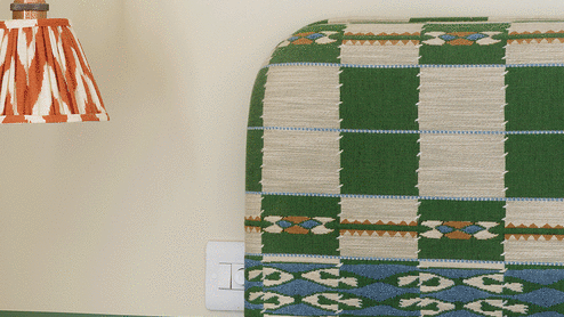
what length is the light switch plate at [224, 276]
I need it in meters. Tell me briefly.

0.08 meters or so.

